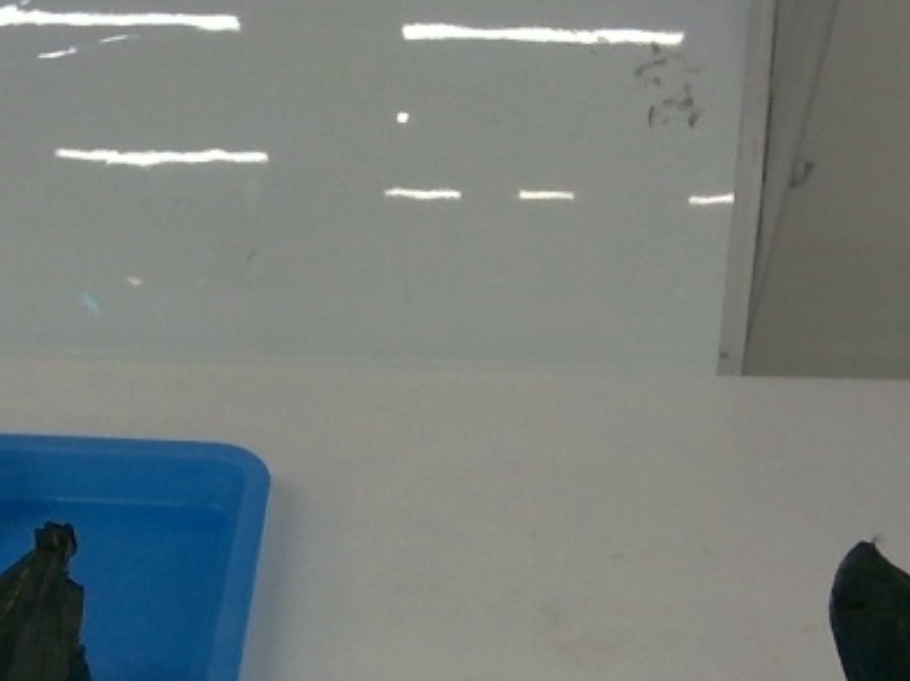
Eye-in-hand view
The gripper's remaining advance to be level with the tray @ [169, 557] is 0.300 meters.
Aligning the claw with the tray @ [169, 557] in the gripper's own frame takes 0.122 meters left and 0.262 meters down.
